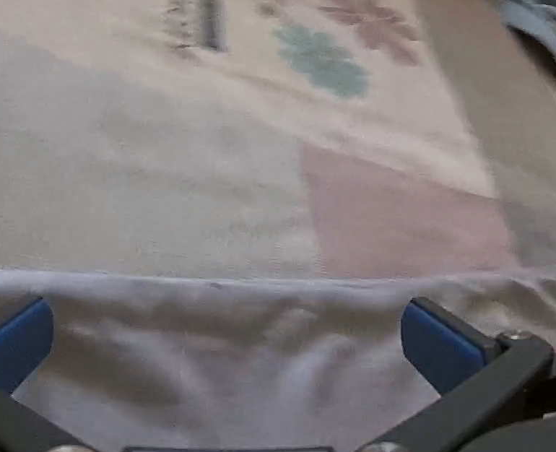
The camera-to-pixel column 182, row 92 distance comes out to 245 mm.
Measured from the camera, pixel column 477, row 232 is 319 mm away.
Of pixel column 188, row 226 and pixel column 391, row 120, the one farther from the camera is pixel column 391, row 120.
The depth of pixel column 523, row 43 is 630 mm.
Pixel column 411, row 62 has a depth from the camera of 403 mm.
